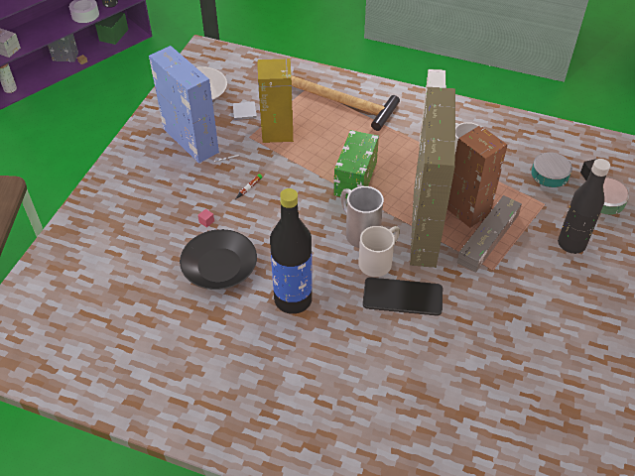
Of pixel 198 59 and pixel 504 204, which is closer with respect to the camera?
pixel 504 204

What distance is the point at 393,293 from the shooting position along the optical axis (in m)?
1.585

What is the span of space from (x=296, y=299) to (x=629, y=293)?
66.8cm

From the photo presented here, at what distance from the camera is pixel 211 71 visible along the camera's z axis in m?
2.012

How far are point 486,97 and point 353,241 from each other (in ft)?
6.166

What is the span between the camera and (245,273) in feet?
5.271

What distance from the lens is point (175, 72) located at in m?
1.702

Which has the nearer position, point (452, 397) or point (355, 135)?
point (452, 397)

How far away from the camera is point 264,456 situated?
4.501ft

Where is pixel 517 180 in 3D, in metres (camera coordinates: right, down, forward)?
(0.450, -0.128, 1.795)

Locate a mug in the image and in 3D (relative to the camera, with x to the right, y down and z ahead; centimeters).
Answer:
(361,219), at (8.9, -3.7, 160.0)

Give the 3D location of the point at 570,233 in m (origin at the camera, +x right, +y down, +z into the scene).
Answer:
(0.514, -0.009, 1.625)

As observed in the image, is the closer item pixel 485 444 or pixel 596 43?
pixel 485 444

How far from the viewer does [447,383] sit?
1.464 meters

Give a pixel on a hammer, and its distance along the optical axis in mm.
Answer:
(351,101), 1937 mm

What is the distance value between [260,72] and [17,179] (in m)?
1.022

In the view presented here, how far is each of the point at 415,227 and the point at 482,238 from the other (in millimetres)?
174

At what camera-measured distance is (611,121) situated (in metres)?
3.234

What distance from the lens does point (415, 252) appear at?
160.5cm
